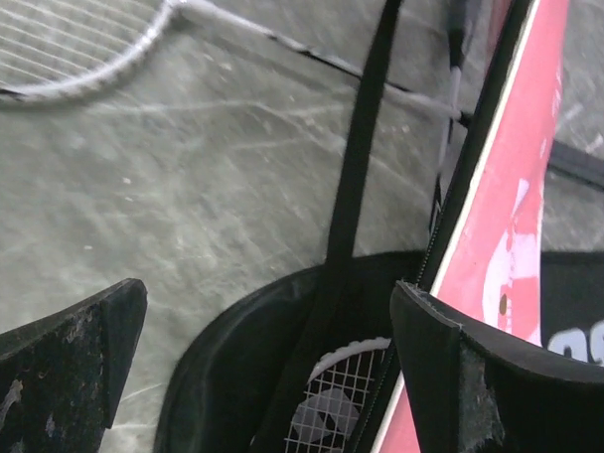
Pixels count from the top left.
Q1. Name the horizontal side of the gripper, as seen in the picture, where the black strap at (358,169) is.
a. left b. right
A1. b.

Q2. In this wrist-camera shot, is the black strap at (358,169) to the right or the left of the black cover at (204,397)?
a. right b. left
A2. a.

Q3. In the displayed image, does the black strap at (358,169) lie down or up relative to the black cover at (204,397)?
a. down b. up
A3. b.

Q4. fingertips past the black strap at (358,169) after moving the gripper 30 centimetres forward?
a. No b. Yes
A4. b.

